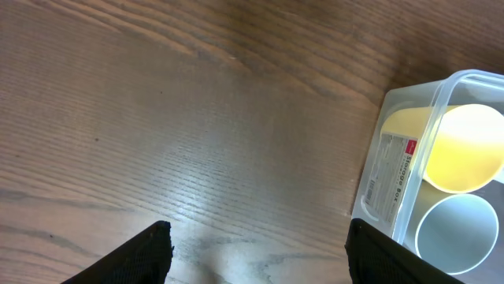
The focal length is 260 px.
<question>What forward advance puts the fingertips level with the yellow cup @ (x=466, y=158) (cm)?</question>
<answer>Estimated 13 cm.</answer>
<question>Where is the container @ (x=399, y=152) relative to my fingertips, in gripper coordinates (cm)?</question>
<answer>You'd move 13 cm right, 4 cm down and 13 cm forward.</answer>
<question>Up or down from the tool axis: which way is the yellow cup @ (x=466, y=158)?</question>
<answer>It's down.</answer>
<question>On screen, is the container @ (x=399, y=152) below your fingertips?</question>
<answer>No.</answer>
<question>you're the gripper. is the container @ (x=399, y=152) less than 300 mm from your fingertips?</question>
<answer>yes</answer>
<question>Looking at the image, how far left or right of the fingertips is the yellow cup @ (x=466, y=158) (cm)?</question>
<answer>19 cm right, roughly.</answer>
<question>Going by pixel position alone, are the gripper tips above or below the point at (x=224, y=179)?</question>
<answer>The gripper tips appear below the point at (x=224, y=179) in the image.</answer>
